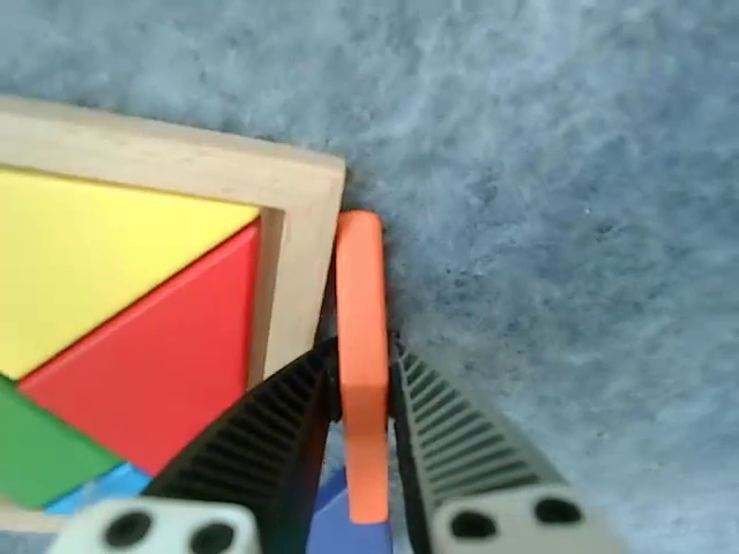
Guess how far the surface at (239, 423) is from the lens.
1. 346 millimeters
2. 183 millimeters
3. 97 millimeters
3.
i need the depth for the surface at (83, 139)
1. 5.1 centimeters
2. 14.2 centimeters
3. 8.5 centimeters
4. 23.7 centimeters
3.
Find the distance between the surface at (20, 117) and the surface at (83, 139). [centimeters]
1.0 centimeters
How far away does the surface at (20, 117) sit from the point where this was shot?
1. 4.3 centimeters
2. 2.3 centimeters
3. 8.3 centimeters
3.
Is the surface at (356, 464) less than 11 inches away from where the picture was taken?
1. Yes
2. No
1.
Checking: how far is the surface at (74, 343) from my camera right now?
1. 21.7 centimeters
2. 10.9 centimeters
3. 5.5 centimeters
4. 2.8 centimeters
2.
